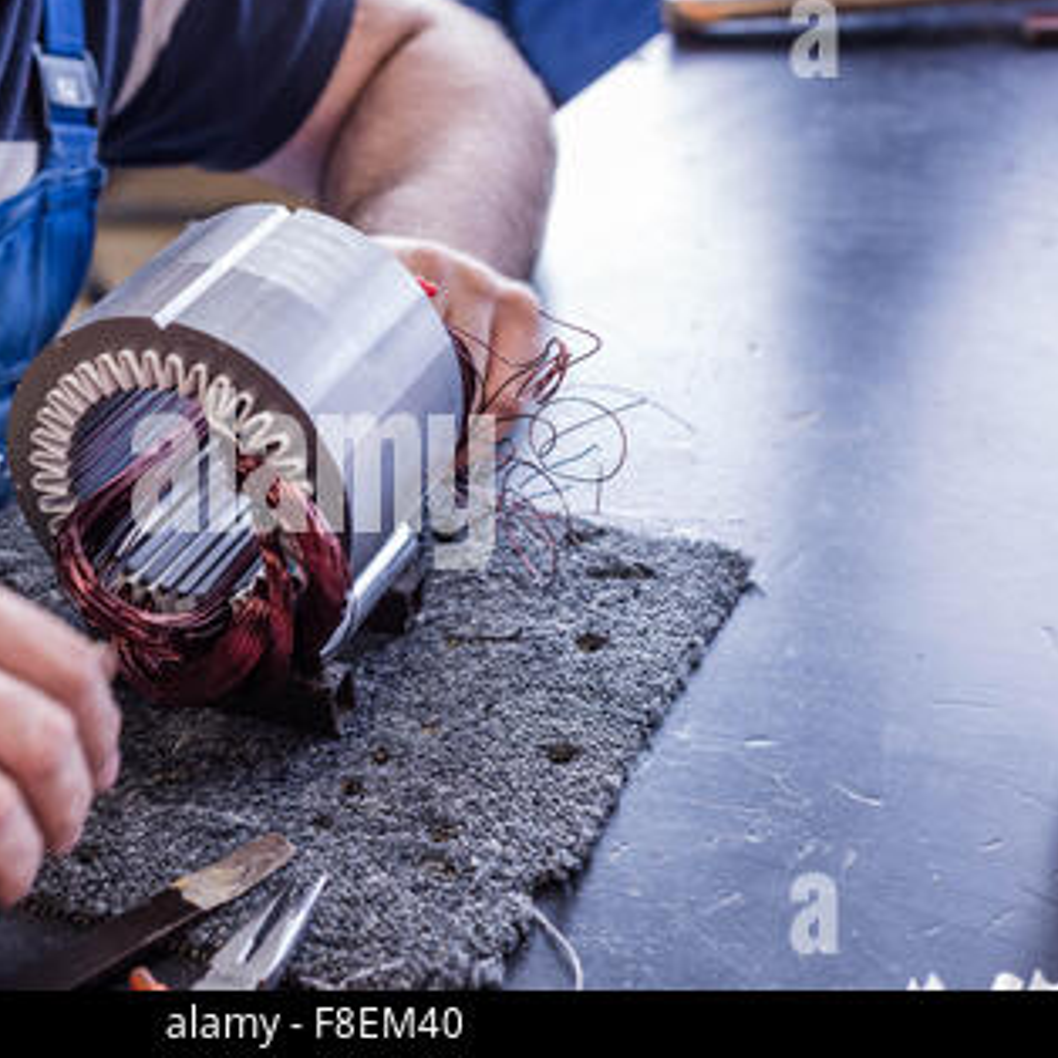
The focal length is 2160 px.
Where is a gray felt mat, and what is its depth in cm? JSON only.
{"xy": [416, 756], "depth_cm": 78.0}
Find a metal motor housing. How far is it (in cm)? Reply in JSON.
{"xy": [274, 358], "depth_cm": 74.1}
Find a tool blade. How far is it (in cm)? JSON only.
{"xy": [156, 918], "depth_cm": 69.9}
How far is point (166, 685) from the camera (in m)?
0.81
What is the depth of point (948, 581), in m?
0.86
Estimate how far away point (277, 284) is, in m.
0.77
